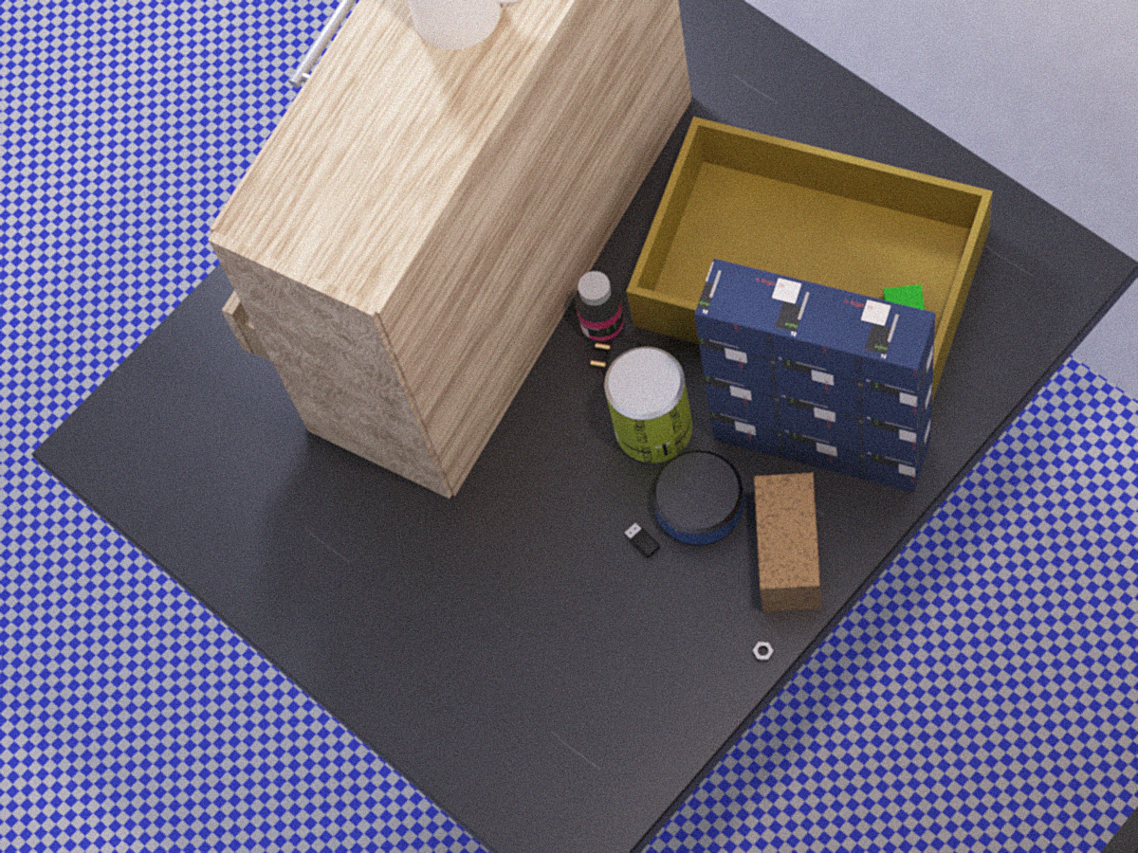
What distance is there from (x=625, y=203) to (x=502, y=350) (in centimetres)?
24.2

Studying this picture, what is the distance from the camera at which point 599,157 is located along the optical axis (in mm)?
2365

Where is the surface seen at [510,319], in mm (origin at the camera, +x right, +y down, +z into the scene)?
(-54, -99, 2329)

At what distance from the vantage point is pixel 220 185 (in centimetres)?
344.3

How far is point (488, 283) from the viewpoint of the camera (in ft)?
7.341

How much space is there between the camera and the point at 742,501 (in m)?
2.327

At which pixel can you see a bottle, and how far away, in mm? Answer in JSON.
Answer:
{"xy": [598, 309], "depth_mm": 2377}

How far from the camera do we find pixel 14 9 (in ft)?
11.824

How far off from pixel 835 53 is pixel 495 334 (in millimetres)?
876

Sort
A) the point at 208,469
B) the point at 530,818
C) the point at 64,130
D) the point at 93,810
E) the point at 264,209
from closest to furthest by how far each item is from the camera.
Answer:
1. the point at 264,209
2. the point at 530,818
3. the point at 208,469
4. the point at 93,810
5. the point at 64,130

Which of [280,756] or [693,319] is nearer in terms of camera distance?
[693,319]

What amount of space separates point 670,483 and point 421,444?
9.38 inches

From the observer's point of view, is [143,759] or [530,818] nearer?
[530,818]

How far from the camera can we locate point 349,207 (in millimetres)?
2081

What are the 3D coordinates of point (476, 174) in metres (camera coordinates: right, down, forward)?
(-0.078, -0.212, 2.103)

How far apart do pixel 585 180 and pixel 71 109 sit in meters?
1.386

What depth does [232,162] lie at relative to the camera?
345.5 centimetres

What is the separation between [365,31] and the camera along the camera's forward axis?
7.053 ft

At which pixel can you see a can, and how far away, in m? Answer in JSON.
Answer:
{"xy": [698, 497], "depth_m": 2.327}
